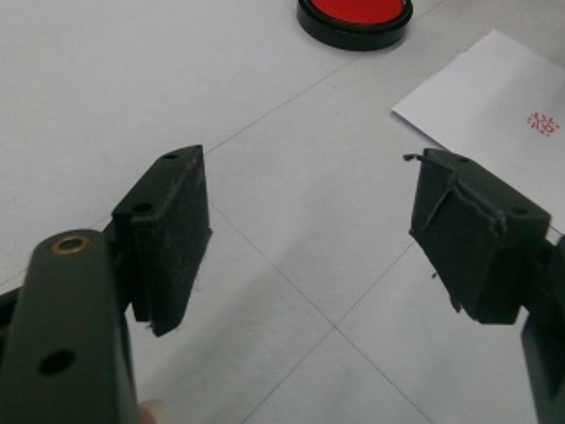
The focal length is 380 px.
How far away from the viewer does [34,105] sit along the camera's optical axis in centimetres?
18.2

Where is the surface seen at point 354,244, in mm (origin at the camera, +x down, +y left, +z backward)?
(13, -29, -154)

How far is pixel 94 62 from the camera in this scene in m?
0.201

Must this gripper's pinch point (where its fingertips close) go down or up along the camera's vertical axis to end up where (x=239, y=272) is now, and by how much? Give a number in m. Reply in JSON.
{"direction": "down", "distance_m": 0.027}

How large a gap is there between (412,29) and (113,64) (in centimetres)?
17.6

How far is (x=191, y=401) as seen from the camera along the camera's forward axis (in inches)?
4.74

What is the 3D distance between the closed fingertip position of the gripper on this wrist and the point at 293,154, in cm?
7.2

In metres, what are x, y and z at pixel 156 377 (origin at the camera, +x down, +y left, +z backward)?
(0.053, 0.041, -0.123)

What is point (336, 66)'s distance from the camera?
212 mm

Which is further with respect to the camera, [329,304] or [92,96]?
[92,96]

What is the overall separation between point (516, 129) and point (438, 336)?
0.121 m

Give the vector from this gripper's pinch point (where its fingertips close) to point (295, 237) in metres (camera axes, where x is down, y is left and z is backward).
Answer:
(0.015, 0.000, -0.047)

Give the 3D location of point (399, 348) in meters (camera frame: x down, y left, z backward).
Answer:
(0.048, -0.041, -0.133)

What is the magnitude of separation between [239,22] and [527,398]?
230 millimetres

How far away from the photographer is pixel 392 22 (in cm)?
21.6

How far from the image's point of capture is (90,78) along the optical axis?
0.194 m

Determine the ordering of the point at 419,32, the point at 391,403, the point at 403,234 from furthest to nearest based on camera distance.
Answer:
the point at 419,32, the point at 403,234, the point at 391,403

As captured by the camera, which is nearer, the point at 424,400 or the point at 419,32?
the point at 424,400

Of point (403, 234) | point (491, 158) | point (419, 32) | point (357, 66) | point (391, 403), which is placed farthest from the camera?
point (419, 32)

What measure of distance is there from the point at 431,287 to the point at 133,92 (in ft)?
0.540

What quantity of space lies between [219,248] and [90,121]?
9.1 centimetres

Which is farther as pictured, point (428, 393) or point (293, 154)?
point (293, 154)

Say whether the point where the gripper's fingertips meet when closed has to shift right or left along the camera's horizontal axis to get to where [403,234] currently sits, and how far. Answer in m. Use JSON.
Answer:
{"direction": "right", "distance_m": 0.044}

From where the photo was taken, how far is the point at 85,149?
6.71 inches

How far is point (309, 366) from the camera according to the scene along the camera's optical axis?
0.129 meters

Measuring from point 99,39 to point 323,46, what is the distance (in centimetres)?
12.5

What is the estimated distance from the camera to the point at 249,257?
14.8 centimetres
